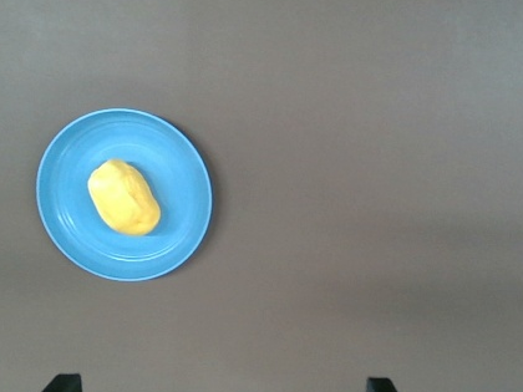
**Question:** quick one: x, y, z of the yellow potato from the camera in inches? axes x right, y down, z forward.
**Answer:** (-5.8, -0.6, 20.3)

